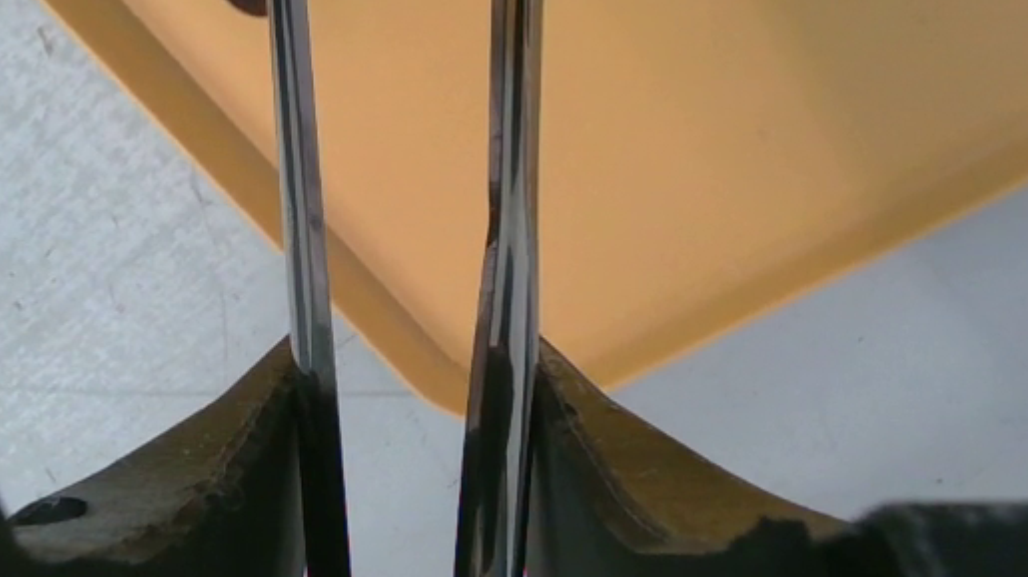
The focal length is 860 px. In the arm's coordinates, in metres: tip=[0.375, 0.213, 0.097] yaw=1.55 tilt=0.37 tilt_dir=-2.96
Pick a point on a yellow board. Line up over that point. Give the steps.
Yellow board: pixel (851, 48)
Where the gripper would land: (440, 140)
Offset right in the image ~ 0.100 m
Offset up in the image ~ 0.025 m
Image right, in the arm's axes = (cos(yaw), sin(yaw)) = (cos(1.55), sin(1.55)) = (0.021, 1.000)
Image up, in the arm's axes = (-sin(yaw), cos(yaw)) = (-1.000, 0.021)
Move = offset right * image right + offset up * image up = 0.100 * (0.021, 1.000) + 0.025 * (-1.000, 0.021) = (-0.023, 0.101) m
Goal = tip + move = (0.375, 0.213) + (-0.023, 0.101) = (0.352, 0.314) m
Length of the move = sqrt((-0.023)**2 + 0.101**2) = 0.104 m
Lined up before moving (within 0.02 m)? 0.104 >= 0.02, so no
